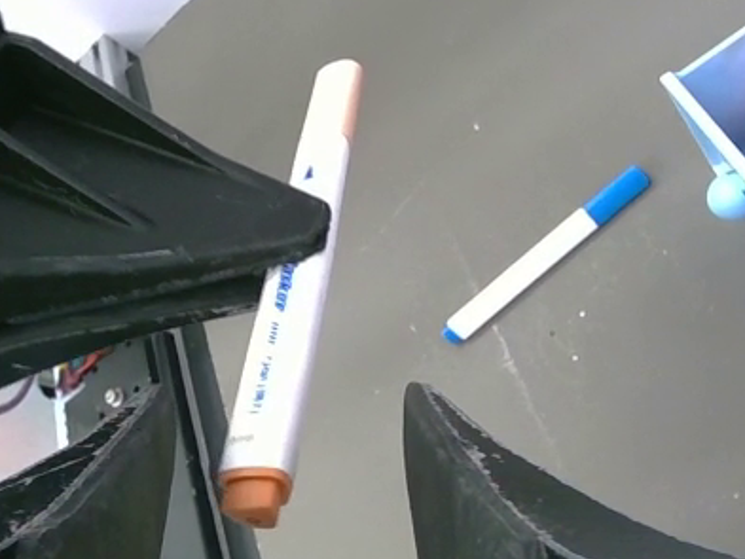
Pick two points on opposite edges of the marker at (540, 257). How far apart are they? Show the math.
Real span ≈ 12.4 cm
Endpoints: (444, 338), (644, 172)
Apparent span = √((644 − 444)² + (338 − 172)²) = 260 px
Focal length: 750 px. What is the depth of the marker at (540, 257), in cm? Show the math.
Depth = focal length × real span ÷ apparent span = 750 × 12.4 ÷ 260 = 35.8 cm
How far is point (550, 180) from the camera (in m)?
0.381
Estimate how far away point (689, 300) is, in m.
0.322
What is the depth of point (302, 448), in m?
0.435
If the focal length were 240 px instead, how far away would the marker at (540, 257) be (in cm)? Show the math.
Depth = focal length × real span ÷ apparent span = 240 × 12.4 ÷ 260 = 11.4 cm
